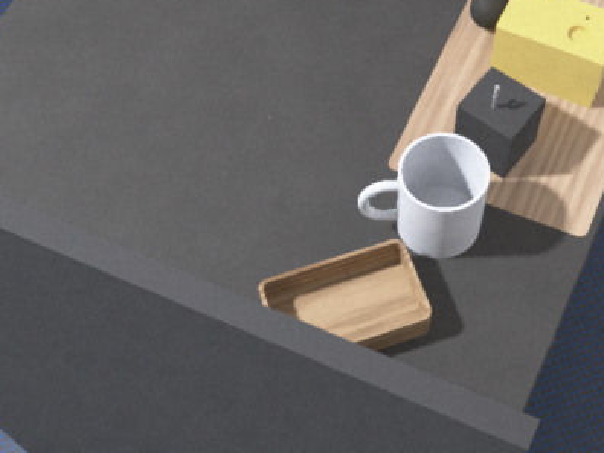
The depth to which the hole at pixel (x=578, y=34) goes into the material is 0.005 m.
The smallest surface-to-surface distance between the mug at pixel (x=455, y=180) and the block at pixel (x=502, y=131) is 0.037 m.
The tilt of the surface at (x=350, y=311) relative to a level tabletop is 0°.
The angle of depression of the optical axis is 60°.
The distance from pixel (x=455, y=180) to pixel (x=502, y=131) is 0.069 m.
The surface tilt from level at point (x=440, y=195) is 0°.
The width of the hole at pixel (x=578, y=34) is 0.022 m.
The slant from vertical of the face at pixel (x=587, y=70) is 0°.
